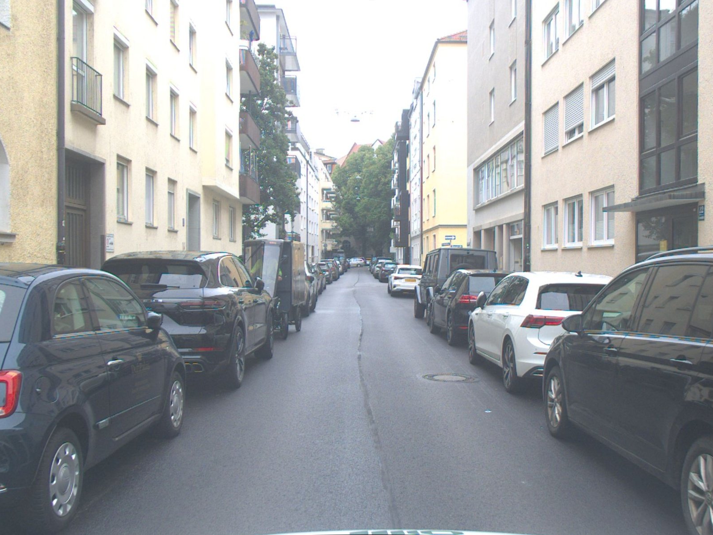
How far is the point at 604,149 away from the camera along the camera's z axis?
17093 millimetres

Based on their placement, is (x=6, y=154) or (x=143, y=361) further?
(x=6, y=154)

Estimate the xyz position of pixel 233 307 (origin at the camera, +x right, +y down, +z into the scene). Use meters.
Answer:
(-1.46, 0.45, 8.61)

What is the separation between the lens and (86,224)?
16.3 metres

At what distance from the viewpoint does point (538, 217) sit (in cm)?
2305

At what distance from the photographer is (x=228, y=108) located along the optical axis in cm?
2965

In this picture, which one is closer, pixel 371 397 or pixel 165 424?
pixel 165 424

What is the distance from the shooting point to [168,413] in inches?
243

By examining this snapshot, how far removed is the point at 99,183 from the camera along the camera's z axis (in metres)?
16.4

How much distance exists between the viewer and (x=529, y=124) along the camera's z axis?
24.0m

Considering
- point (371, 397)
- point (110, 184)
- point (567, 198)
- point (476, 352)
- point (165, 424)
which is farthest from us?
point (567, 198)

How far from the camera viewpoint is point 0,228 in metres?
11.8

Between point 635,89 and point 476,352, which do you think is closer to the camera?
point 476,352

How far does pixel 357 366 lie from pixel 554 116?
13.7 meters

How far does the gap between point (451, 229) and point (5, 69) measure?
138 ft

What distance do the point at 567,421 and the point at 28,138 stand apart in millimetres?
10237

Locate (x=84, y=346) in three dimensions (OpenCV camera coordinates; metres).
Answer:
(-1.71, 0.47, 4.56)

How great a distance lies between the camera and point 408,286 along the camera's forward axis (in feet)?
109

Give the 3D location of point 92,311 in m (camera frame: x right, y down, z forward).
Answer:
(-1.78, 0.28, 4.90)

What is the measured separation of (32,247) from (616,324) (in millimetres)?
10340

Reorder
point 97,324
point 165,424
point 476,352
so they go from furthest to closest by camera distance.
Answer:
point 476,352, point 165,424, point 97,324

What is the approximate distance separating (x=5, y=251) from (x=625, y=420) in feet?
33.2

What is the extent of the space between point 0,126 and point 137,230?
24.4 feet
